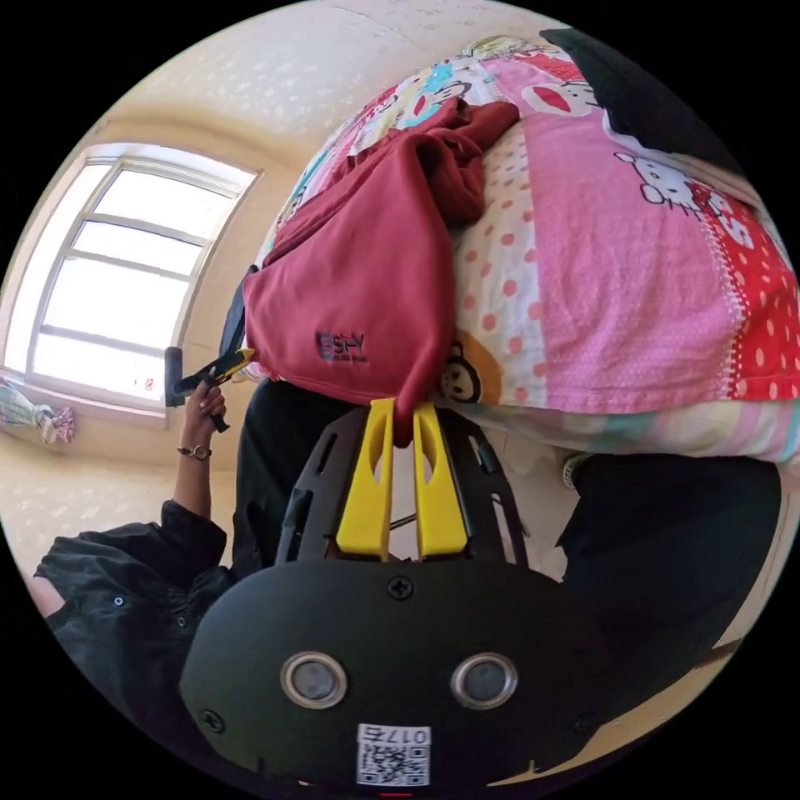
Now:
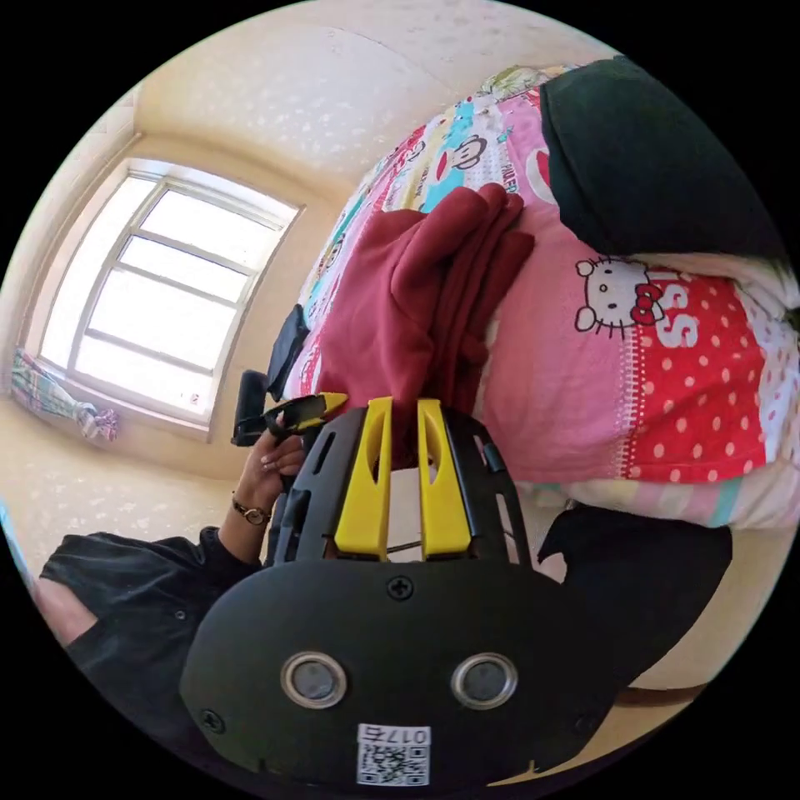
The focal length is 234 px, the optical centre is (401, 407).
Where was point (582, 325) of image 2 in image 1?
[651, 198]
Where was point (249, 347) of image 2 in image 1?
[202, 320]
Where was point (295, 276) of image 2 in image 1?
[252, 241]
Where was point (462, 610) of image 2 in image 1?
on the gripper
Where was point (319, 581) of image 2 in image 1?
on the gripper
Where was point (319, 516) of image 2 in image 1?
on the gripper
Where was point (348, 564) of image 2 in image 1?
on the gripper
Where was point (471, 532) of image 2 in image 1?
on the gripper
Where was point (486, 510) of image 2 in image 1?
on the gripper
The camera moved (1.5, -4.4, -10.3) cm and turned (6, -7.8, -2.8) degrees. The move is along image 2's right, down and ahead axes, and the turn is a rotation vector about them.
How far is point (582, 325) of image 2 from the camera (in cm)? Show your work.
Match in image 1: (651, 198)
Lens distortion: too large to triangulate
Depth by eye ≈ 14.2 cm
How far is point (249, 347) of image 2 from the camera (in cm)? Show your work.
Match in image 1: (202, 320)
Lens distortion: too large to triangulate
Depth by eye ≈ 143.0 cm
